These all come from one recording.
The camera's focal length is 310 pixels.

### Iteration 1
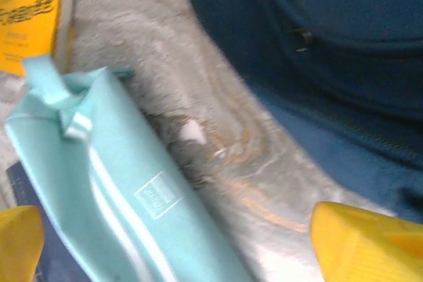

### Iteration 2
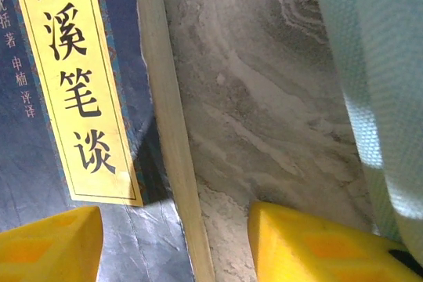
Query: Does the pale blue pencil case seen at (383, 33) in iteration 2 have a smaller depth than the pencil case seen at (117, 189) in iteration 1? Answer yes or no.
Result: yes

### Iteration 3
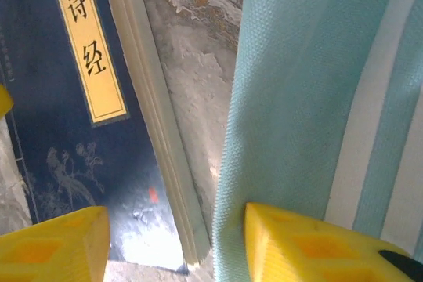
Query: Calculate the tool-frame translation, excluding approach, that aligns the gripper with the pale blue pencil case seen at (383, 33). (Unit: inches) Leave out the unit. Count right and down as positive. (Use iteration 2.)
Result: [+1.3, -2.4]
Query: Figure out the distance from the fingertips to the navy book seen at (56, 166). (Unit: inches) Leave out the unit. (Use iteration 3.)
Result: 4.9
